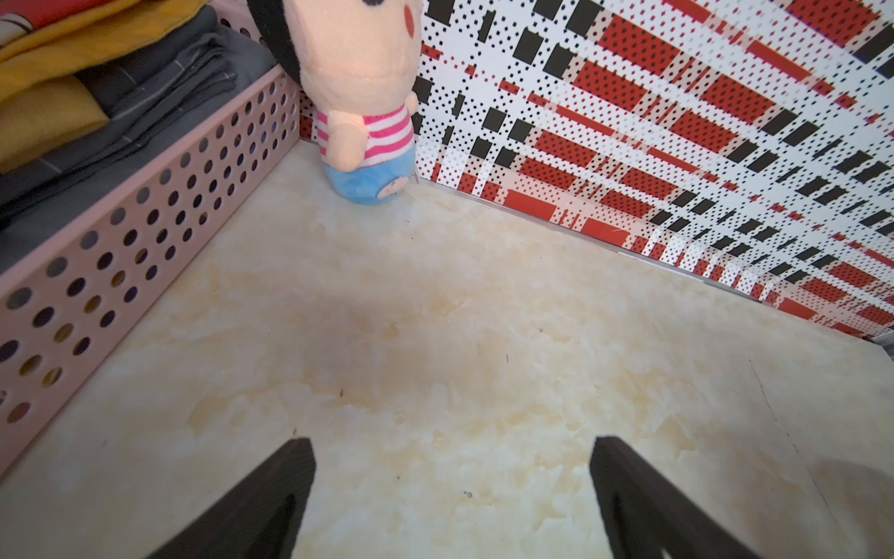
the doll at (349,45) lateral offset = 5.8 centimetres left
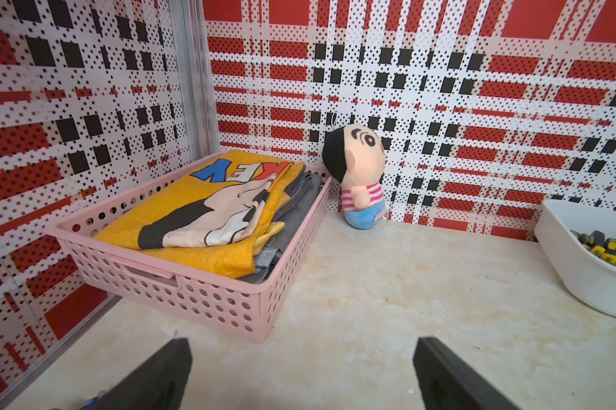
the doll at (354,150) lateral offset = 8.5 centimetres right
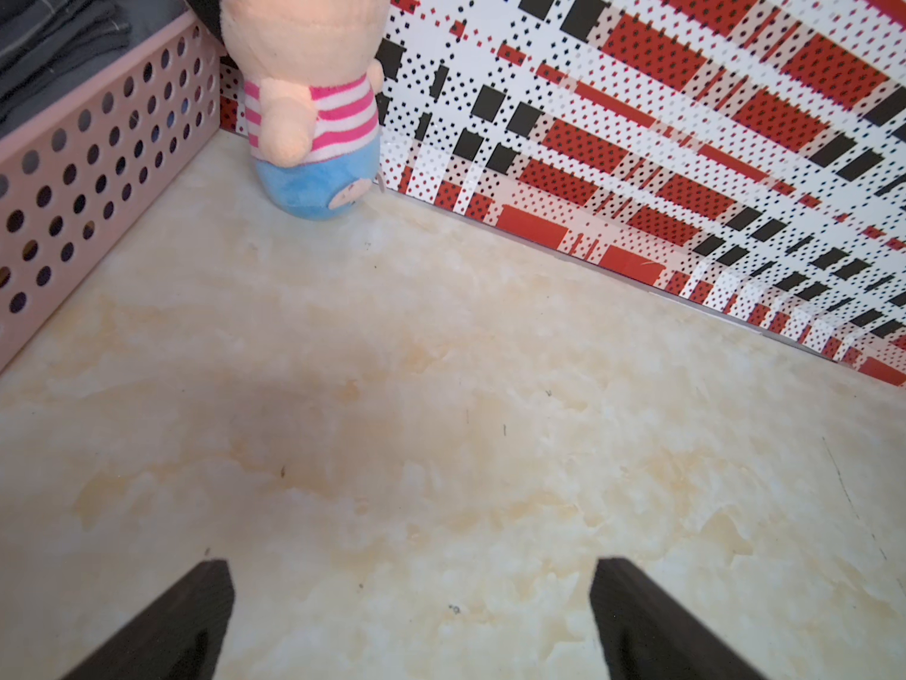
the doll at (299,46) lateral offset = 4.9 centimetres left
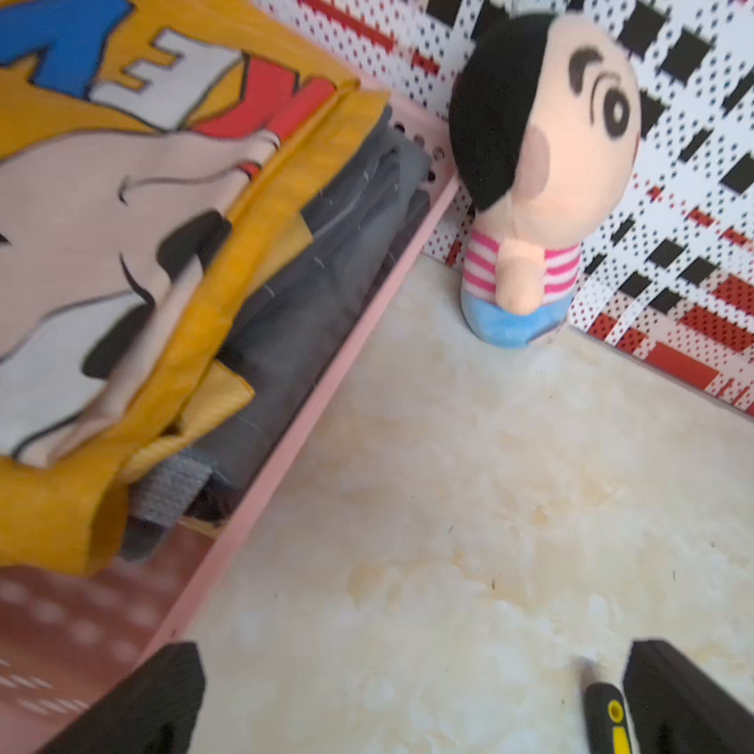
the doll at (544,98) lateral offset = 6.1 centimetres right
